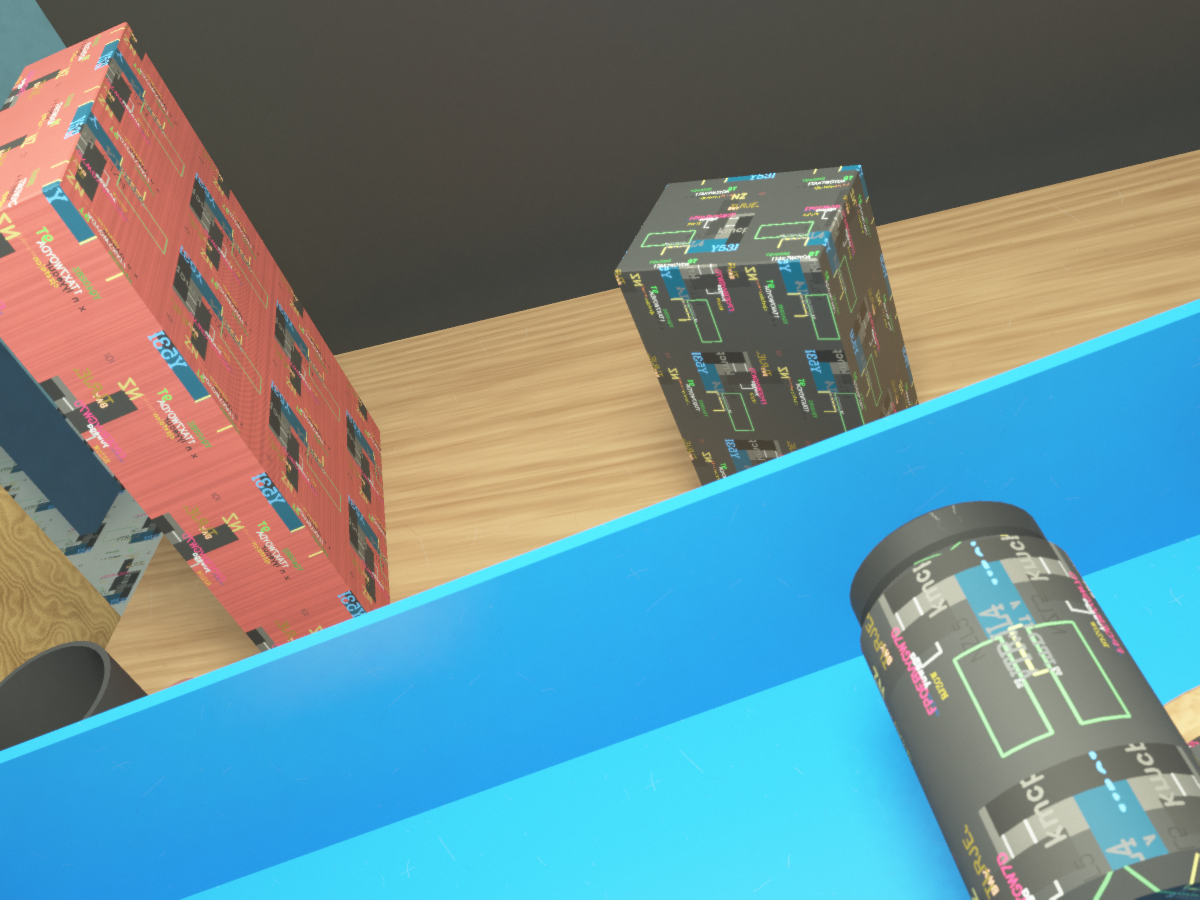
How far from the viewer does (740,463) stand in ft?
1.90

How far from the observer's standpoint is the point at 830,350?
50.6 cm

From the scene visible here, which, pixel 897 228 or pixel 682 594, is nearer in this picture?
pixel 682 594

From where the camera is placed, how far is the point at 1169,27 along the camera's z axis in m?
0.72

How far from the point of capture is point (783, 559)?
484 mm

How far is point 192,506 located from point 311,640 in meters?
0.12

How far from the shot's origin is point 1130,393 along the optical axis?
45.8 centimetres

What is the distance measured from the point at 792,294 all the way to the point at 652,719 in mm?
193

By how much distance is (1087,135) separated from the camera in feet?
2.54

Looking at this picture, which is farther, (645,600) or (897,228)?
(897,228)

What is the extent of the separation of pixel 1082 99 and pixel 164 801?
0.66m

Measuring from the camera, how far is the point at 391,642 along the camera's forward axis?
47.9 cm

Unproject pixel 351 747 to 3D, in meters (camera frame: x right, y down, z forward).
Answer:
(-0.105, 0.126, 0.513)

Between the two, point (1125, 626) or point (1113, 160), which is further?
point (1113, 160)

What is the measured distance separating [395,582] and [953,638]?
385 mm

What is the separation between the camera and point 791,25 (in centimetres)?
74.5

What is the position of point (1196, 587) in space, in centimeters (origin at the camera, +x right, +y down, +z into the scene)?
(24.2, 5.6, 49.3)
